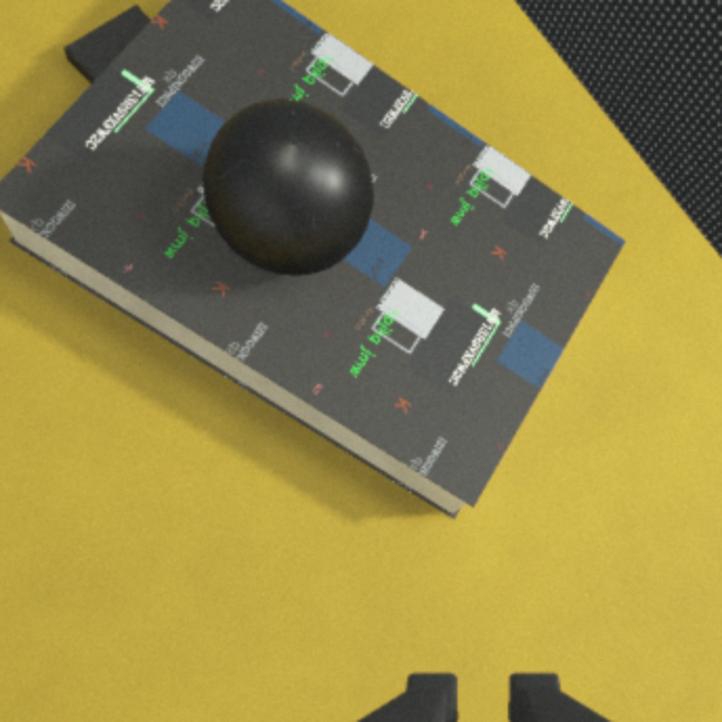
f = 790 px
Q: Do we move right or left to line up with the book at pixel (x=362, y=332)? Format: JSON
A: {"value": "left"}
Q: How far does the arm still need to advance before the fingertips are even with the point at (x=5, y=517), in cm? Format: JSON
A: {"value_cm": 15.5}
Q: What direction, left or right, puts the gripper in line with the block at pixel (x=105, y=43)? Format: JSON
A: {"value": "left"}
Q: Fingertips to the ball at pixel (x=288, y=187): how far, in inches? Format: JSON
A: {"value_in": 7.2}
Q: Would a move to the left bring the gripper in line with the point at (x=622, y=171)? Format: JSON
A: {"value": false}
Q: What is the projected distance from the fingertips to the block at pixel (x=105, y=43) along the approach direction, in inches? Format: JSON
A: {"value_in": 9.7}
